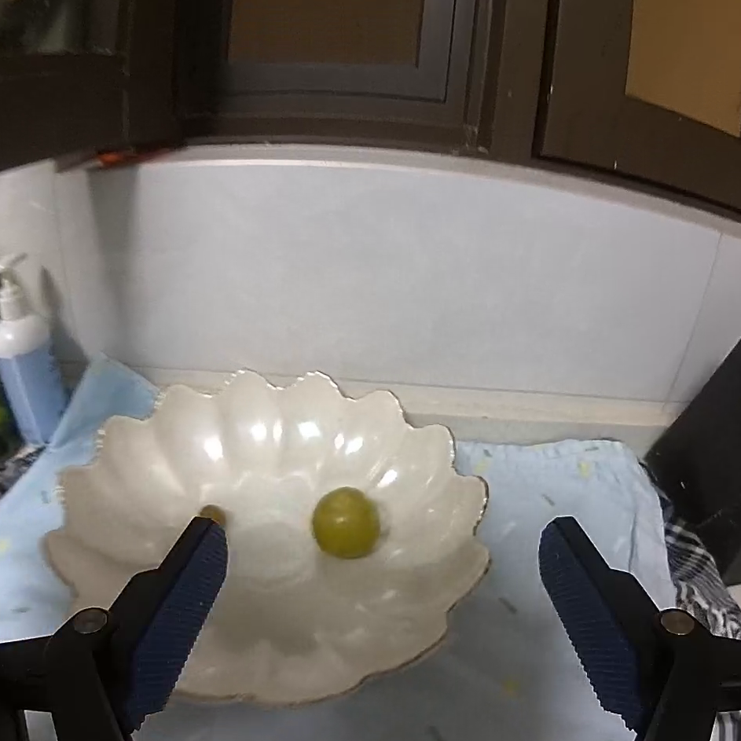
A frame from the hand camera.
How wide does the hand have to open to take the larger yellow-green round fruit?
0.046 m
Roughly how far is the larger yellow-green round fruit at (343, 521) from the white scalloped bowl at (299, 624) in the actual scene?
0.075 m
